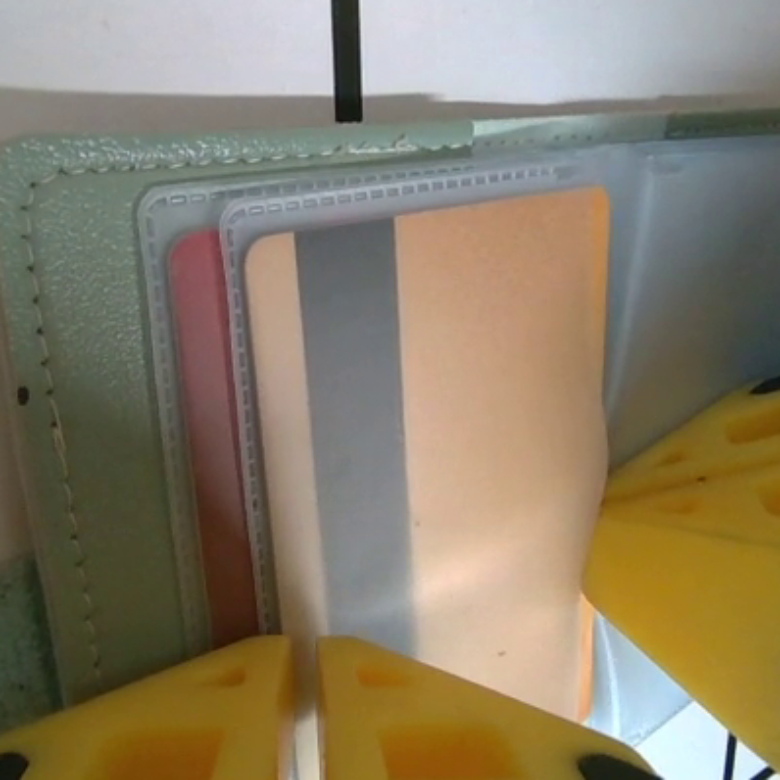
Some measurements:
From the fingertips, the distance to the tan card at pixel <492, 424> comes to 1.5 in.
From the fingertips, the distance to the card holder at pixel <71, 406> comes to 1.7 in.
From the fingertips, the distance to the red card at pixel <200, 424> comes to 1.4 in.
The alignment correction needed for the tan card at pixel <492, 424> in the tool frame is 1.0 in to the right and 0.9 in up.
